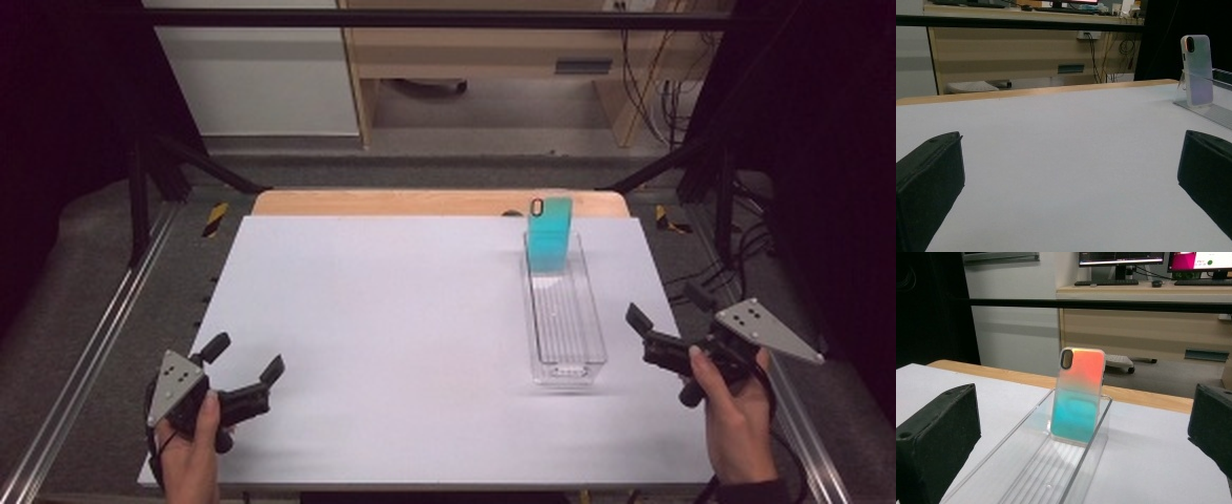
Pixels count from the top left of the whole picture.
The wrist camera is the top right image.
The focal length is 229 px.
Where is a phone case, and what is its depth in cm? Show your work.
Pixel: (1197, 72)
Edges: (1196, 35), (1196, 106)
Span in the image = 106 - 35 = 71 px
True span ≈ 14.9 cm
Depth = focal length · true span / span in the image = 229 · 14.9 / 71 = 48.1 cm
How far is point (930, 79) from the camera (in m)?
1.336
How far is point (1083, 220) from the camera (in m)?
0.208
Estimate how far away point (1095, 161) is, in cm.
29.1
